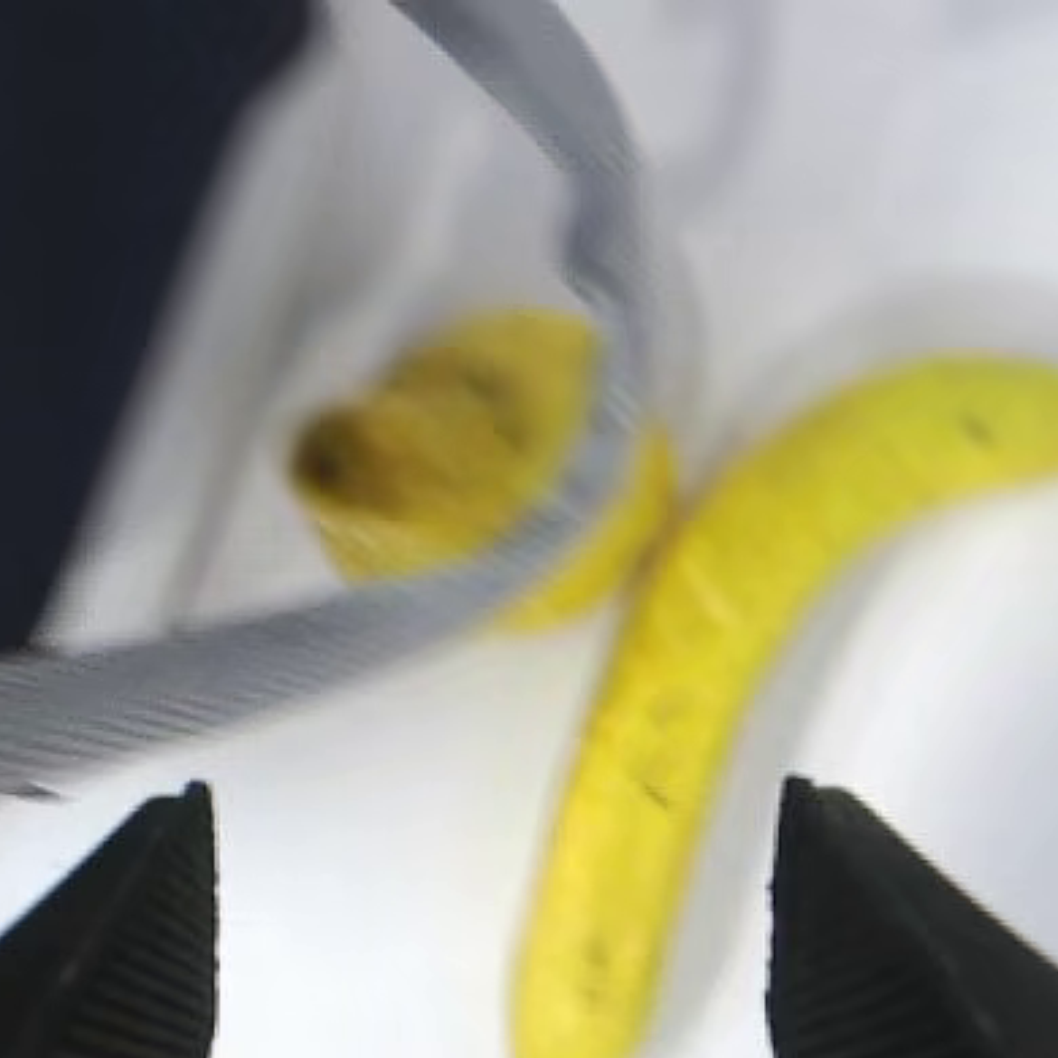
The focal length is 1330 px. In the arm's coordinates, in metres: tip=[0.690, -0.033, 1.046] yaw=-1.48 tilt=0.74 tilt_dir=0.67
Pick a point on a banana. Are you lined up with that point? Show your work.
Banana: at (942, 432)
Spot straight below the gripper: (891, 845)
Error right in the picture: about 0.022 m
Error up in the picture: about 0.095 m
Picture right, in the arm's axes = (cos(yaw), sin(yaw)) = (cos(-1.48), sin(-1.48)) = (0.091, -0.996)
Picture up, in the arm's axes = (-sin(yaw), cos(yaw)) = (0.996, 0.091)
Move = error right * picture right + error up * picture up = 0.022 * (0.091, -0.996) + 0.095 * (0.996, 0.091) = (0.097, -0.013) m
Goal = tip + move = (0.690, -0.033) + (0.097, -0.013) = (0.787, -0.046) m
Distance to move = sqrt(0.097^2 + (-0.013)^2) = 0.098 m
Lined up (within 0.02 m)? 0.098 >= 0.02, so no
